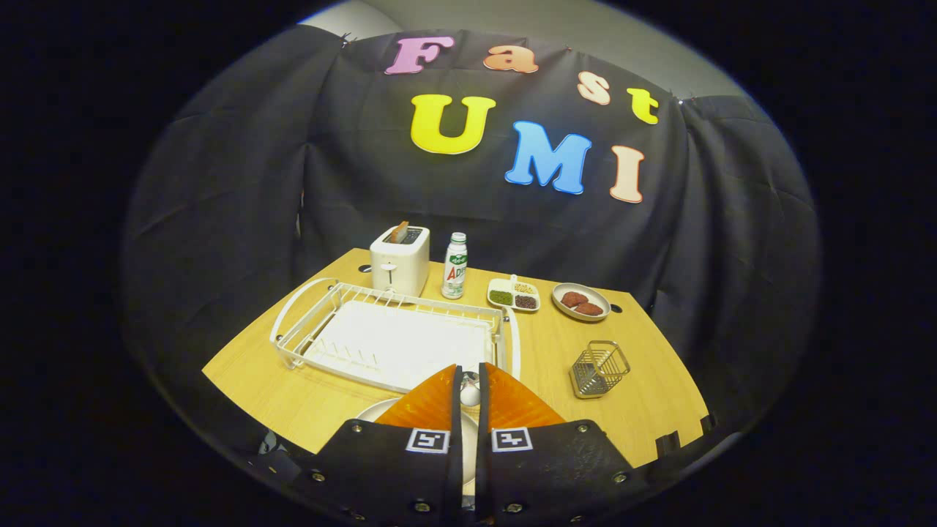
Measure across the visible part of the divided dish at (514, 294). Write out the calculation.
True span ≈ 16.2 cm
Edge pixels: (488, 286), (539, 299)
Apparent span = √((539 - 488)² + (299 - 286)²) = 53 px
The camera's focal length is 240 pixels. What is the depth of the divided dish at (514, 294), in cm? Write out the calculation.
Depth = focal length · true span / apparent span = 240 · 16.2 / 53 = 73.4 cm
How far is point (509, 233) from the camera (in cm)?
93.4
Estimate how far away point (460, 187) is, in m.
0.86
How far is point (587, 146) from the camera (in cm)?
78.6
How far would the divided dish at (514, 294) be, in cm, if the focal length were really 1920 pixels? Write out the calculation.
Depth = focal length · true span / apparent span = 1920 · 16.2 / 53 = 586.9 cm
